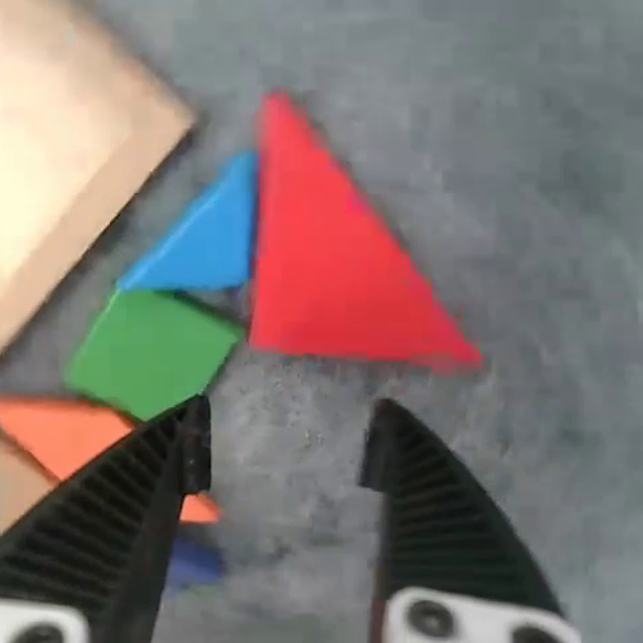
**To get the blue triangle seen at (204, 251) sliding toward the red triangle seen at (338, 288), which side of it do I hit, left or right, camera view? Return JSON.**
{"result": "left"}

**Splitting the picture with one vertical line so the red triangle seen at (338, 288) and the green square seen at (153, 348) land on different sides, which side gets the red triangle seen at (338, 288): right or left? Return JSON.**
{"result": "right"}

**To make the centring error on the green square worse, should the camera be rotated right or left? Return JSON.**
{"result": "right"}

